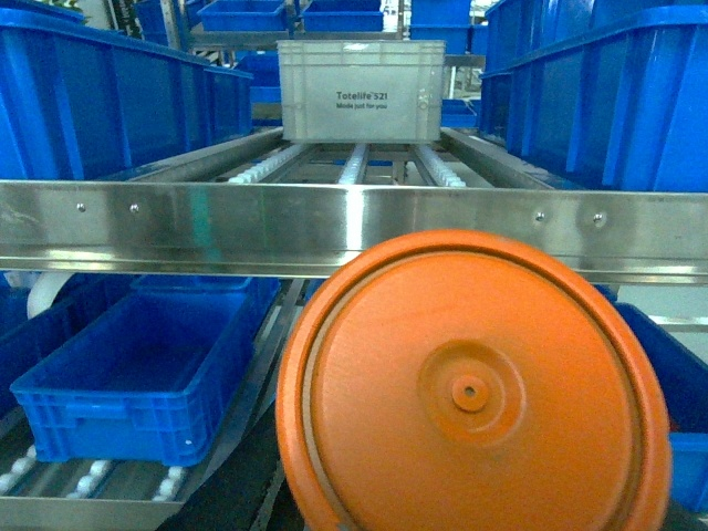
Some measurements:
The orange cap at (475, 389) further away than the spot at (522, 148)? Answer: no
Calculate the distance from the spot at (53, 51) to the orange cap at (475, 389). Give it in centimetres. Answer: 53.5 cm
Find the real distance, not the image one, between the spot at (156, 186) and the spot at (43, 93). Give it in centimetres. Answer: 14.0 cm
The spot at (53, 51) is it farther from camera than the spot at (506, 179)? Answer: no
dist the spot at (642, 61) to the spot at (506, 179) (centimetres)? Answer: 22.3 cm
